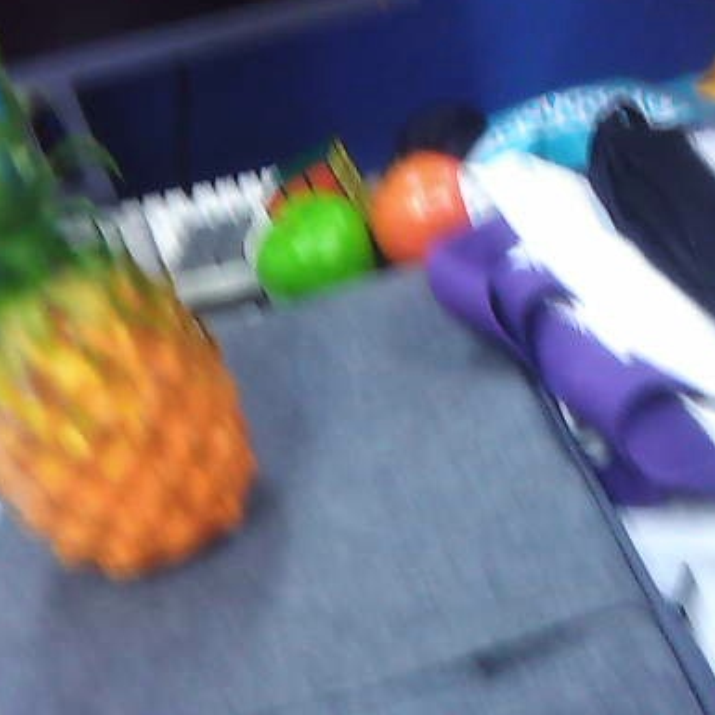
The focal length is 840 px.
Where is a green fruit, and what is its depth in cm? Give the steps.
Pixel: (316, 247)
Endpoints: (259, 259), (365, 224)
Apparent size = sqrt((365 - 259)^2 + (259 - 224)^2) = 112 px
Real size ≈ 7.1 cm
Distance from the camera = focal length * real size / apparent size = 840 * 7.1 / 112 = 53.2 cm
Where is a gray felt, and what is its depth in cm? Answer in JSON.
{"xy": [424, 595], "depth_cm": 30.1}
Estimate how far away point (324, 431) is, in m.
0.405
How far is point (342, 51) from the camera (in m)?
0.667
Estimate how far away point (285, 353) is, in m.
0.476
